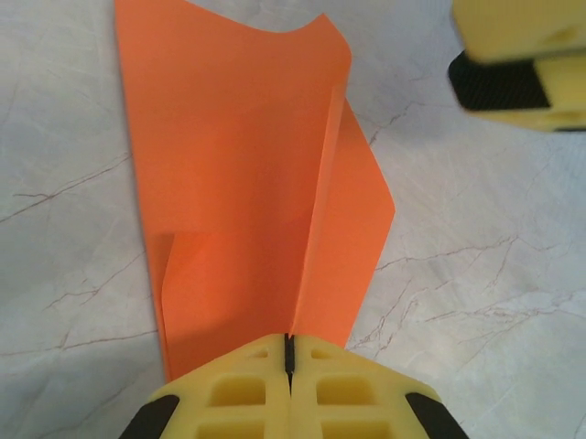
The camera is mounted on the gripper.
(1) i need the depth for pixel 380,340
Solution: The camera is 120 mm from pixel 380,340.
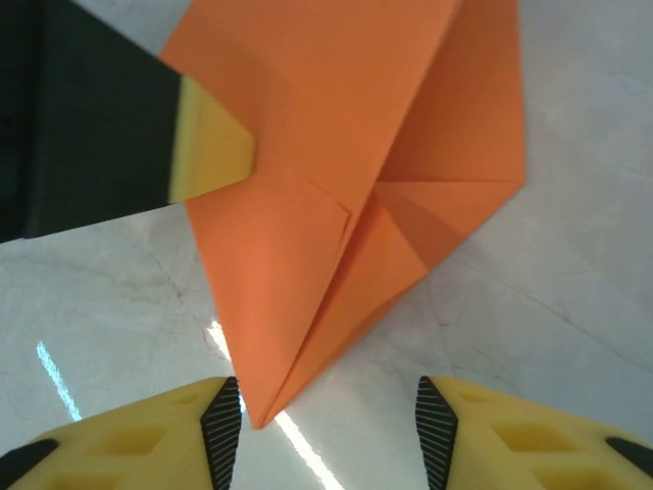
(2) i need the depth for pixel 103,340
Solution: The camera is 183 mm from pixel 103,340.
